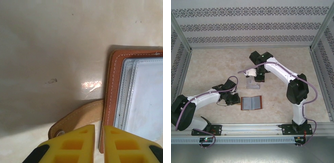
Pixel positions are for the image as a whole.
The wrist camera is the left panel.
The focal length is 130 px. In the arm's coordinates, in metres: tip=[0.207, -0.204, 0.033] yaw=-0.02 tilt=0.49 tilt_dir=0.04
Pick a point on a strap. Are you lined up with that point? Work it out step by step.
Strap: at (78, 118)
Where the gripper would land: (87, 115)
Offset right in the image ≈ -0.008 m
Offset up in the image ≈ 0.000 m
Image right, in the arm's axes = (cos(yaw), sin(yaw)) = (cos(-0.02), sin(-0.02)) = (1.000, -0.020)
Image up, in the arm's axes = (-sin(yaw), cos(yaw)) = (0.020, 1.000)
Move = offset right · image right + offset up · image up = -0.008 · (1.000, -0.020) + 0.000 · (0.020, 1.000) = (-0.008, 0.000) m
Target = tip + move = (0.207, -0.204) + (-0.008, 0.000) = (0.199, -0.204) m
Length of the move = √((-0.008)² + 0.000²) = 0.008 m
Lined up (within 0.02 m)? 0.008 < 0.02, so yes
